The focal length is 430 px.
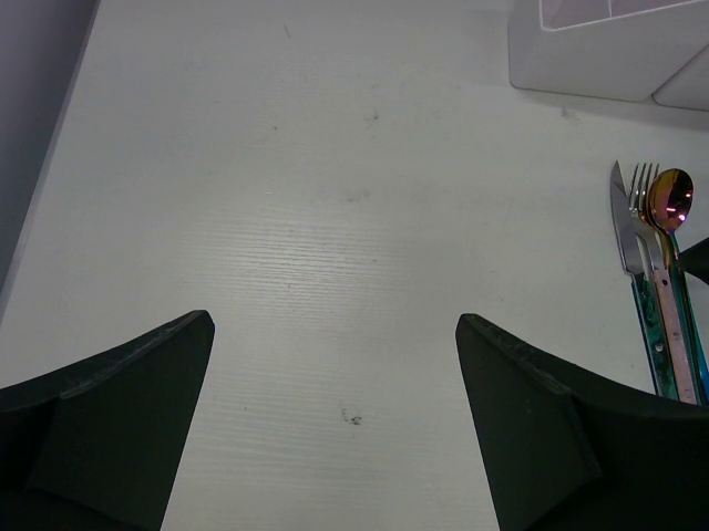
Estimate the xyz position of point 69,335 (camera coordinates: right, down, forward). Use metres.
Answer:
(-0.220, 0.050, 0.336)

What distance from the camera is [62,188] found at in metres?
0.373

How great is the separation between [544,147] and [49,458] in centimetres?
43.7

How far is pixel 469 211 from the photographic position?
384 mm

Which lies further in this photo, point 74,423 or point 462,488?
point 462,488

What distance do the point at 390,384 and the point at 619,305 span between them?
8.21 inches

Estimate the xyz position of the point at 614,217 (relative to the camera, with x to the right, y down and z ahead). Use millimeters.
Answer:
(240, -50, 388)

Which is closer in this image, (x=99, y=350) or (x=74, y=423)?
(x=74, y=423)

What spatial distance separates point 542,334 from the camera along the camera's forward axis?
35.4 cm

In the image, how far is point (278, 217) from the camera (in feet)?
1.227

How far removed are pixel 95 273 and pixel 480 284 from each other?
0.318m

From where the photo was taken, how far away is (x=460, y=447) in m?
0.326

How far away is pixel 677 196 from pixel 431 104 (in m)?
0.234

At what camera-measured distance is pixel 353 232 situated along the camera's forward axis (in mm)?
373

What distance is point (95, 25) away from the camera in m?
0.426

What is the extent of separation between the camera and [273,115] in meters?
0.404

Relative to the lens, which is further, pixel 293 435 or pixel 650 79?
pixel 650 79

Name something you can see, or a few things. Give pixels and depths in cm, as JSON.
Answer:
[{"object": "organiser", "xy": [609, 44], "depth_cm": 36.8}]
